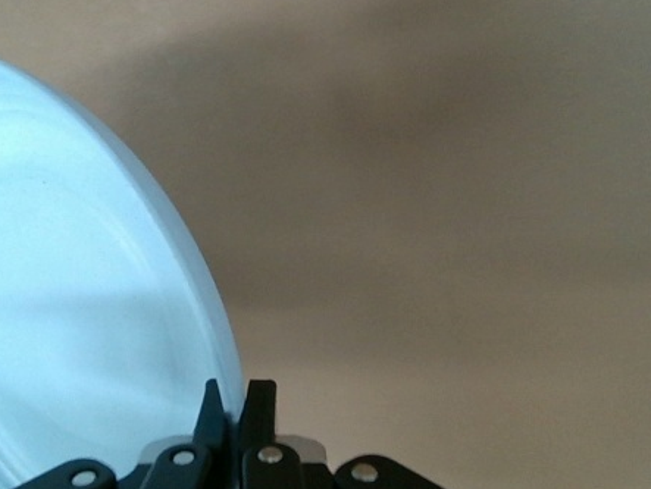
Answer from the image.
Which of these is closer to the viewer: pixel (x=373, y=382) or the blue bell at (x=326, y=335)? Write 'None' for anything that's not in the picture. None
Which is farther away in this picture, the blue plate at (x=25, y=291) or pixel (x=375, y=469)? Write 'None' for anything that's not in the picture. Probably the blue plate at (x=25, y=291).
